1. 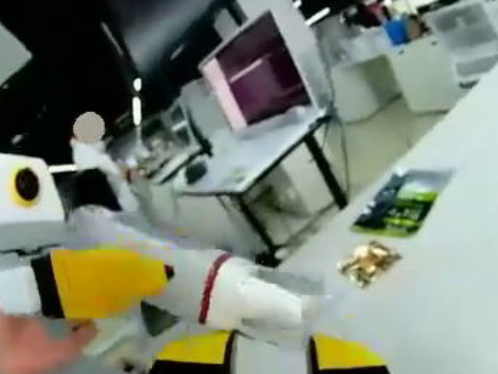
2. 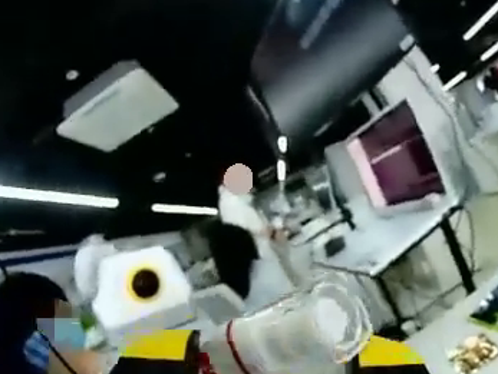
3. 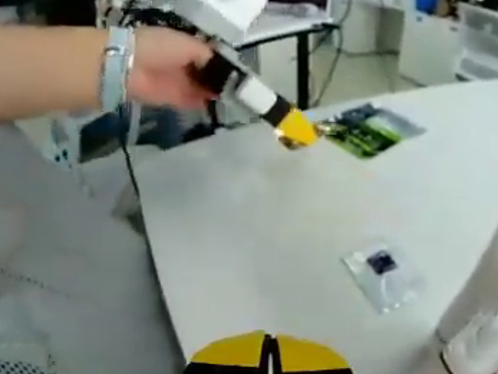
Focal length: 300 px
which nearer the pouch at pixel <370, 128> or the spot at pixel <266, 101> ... the spot at pixel <266, 101>
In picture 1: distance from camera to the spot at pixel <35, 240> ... 16 cm
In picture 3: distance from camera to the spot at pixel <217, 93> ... 27 cm
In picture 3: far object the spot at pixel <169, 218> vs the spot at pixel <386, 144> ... the spot at pixel <386, 144>
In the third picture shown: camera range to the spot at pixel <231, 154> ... 41 cm
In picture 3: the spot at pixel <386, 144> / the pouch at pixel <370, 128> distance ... 5 cm
